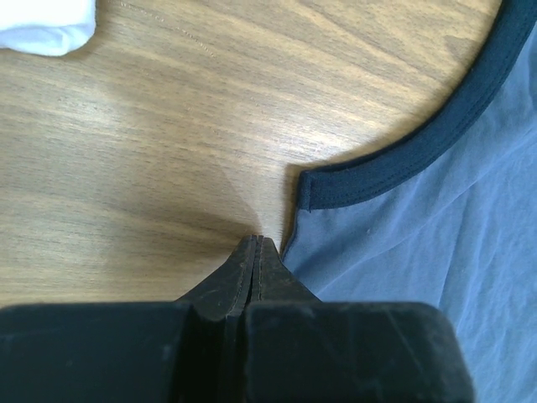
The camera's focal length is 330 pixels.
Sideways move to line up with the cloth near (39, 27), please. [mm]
left: 59
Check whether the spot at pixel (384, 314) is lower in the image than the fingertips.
yes
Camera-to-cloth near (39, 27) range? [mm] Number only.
92
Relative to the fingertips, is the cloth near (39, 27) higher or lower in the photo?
higher
